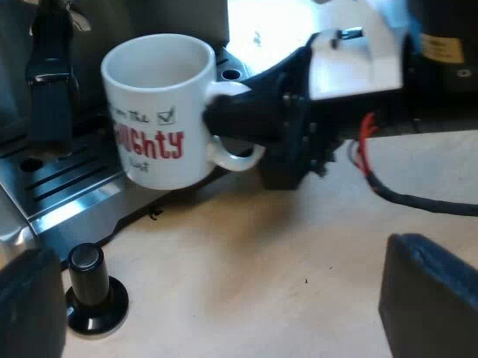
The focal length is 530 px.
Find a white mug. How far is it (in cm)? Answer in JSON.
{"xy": [167, 157], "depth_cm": 38.6}
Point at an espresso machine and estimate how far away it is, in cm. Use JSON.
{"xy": [23, 16], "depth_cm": 42.2}
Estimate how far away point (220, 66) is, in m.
0.558
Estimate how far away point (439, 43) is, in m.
0.253
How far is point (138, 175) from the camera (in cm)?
40.8
